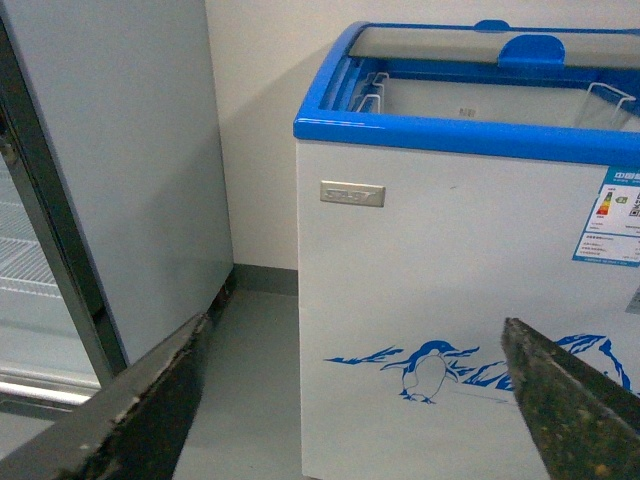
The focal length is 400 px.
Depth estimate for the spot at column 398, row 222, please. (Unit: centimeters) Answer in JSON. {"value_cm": 44.3}
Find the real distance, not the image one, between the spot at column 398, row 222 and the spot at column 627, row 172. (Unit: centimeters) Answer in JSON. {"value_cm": 21.7}
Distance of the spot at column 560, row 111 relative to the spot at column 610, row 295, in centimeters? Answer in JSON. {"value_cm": 53.4}
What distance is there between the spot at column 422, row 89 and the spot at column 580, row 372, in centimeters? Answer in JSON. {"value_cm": 85.5}
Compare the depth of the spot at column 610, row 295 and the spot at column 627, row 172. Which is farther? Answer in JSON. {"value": "spot at column 610, row 295"}
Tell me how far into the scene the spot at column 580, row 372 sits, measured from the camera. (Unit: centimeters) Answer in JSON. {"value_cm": 7.8}
